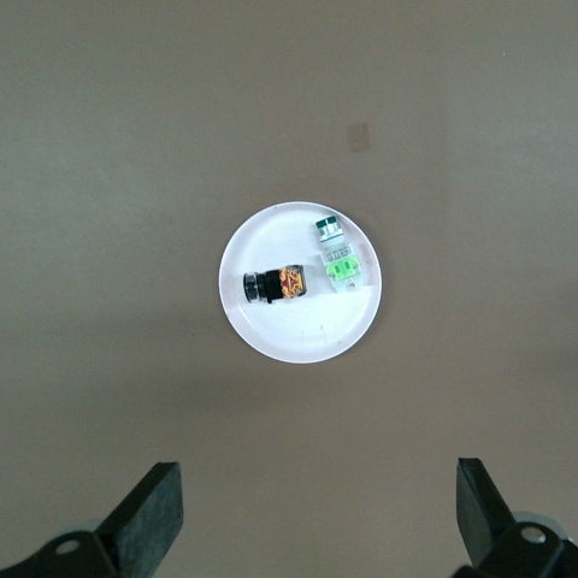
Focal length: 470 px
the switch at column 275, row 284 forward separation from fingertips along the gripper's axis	35.9 cm
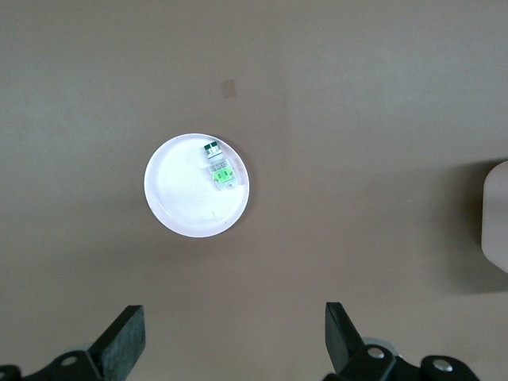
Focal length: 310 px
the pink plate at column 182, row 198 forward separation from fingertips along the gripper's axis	39.8 cm
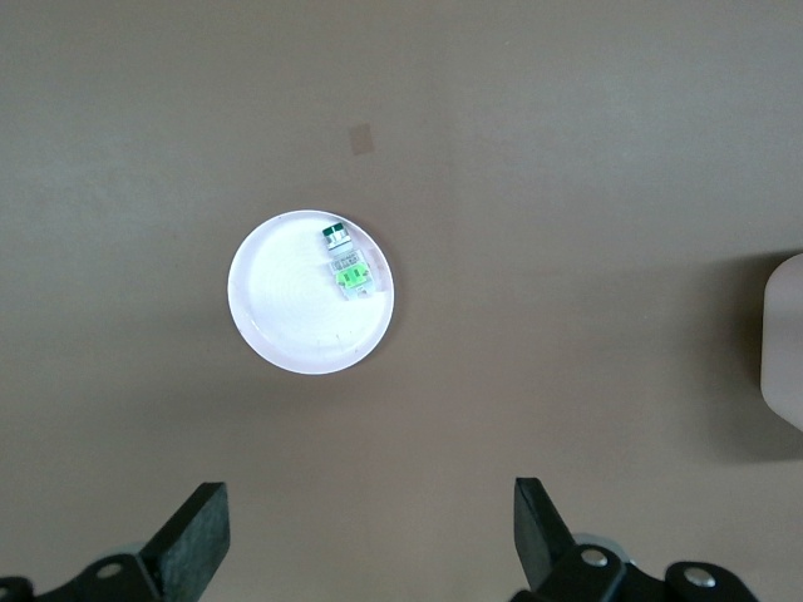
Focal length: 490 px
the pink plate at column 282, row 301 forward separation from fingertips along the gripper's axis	39.7 cm
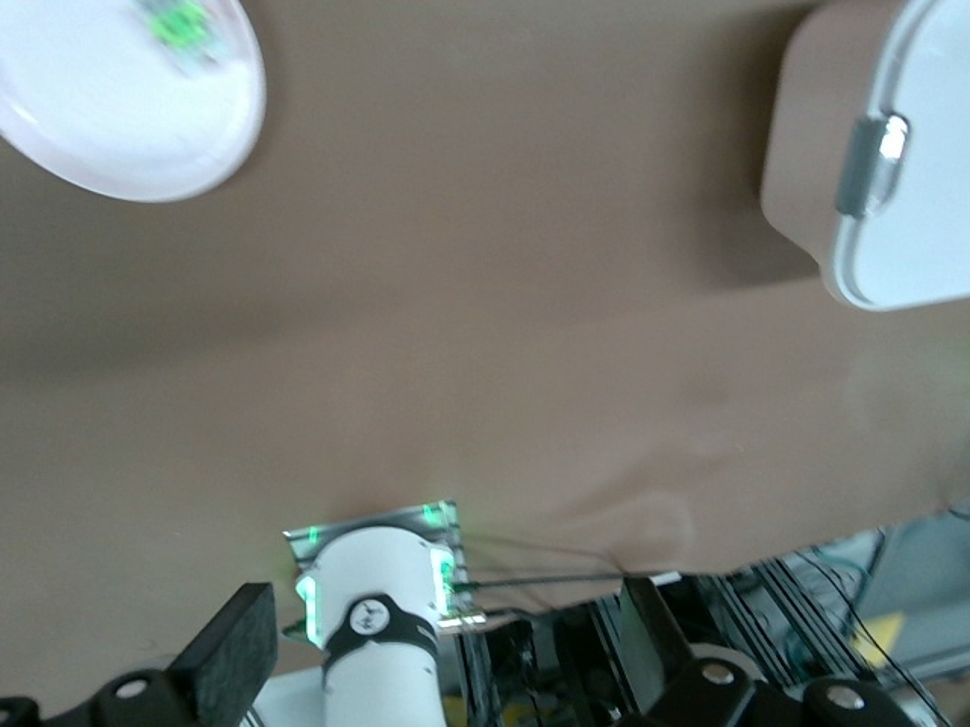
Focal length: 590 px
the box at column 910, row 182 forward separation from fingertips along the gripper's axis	25.0 cm
